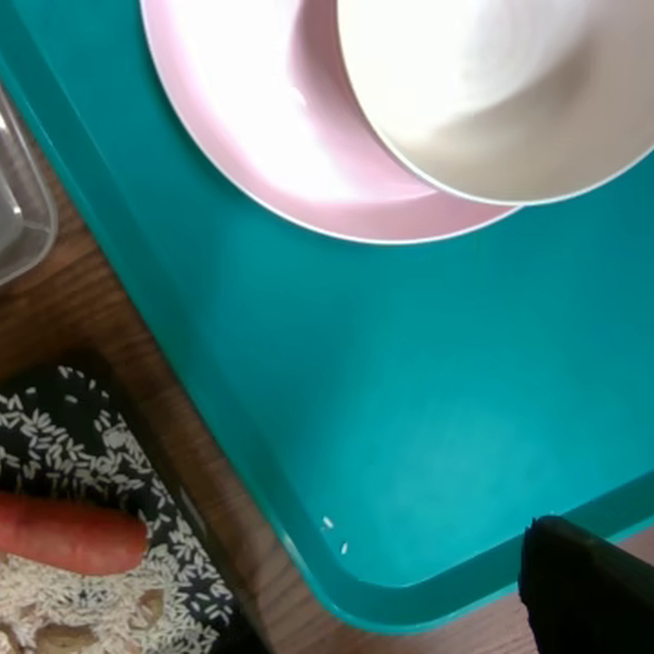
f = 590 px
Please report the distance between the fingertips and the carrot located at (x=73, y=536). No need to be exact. Measured from the fingertips, the carrot located at (x=73, y=536) is 173 millimetres away.
